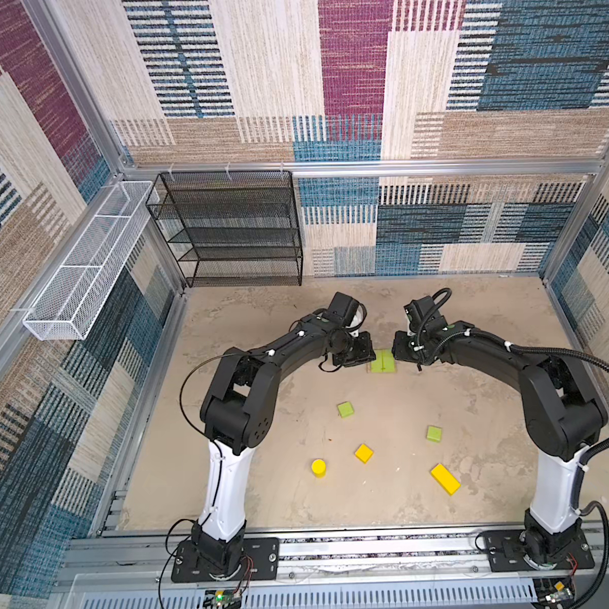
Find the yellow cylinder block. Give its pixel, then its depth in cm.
(319, 468), 83.9 cm
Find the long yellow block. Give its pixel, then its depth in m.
(440, 473), 0.846 m
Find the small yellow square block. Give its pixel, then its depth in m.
(364, 453), 0.874 m
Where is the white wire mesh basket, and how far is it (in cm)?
(77, 285), 75.3 cm
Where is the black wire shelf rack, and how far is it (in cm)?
(223, 230), 112.6 cm
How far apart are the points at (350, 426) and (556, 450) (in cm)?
49.8
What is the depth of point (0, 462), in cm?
62.8
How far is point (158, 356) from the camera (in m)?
1.11
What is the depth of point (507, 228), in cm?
114.4
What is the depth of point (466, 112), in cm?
87.3
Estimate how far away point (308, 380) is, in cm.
100.4
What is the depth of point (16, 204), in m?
0.66
